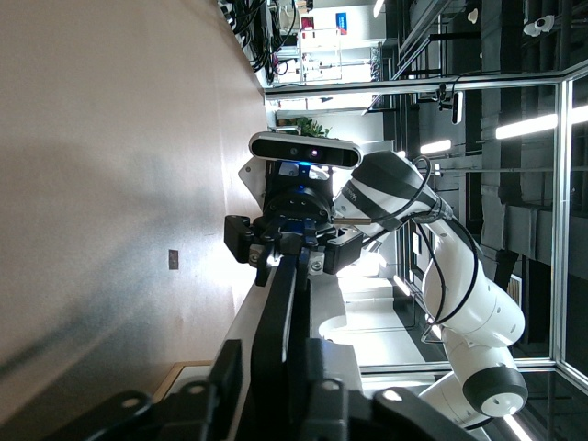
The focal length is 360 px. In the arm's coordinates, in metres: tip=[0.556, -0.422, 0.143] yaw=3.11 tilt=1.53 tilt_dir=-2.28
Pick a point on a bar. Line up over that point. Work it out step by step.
Bar: at (280, 303)
Where the gripper would land: (274, 359)
Gap right in the picture ≈ -0.013 m
Gap up in the picture ≈ 0.022 m
Picture right, in the arm's axes = (cos(yaw), sin(yaw)) = (cos(3.11), sin(3.11)) = (-1.000, 0.032)
Picture up, in the arm's axes = (-sin(yaw), cos(yaw)) = (-0.032, -1.000)
Move = gap right × picture right + gap up × picture up = -0.013 × (-1.000, 0.032) + 0.022 × (-0.032, -1.000) = (0.012, -0.022) m
Target = tip + move = (0.556, -0.422) + (0.012, -0.022) = (0.568, -0.444) m
Distance to move = √(0.012² + (-0.022)²) = 0.025 m
Lined up before moving (within 0.02 m)? 0.025 ≥ 0.02, so no
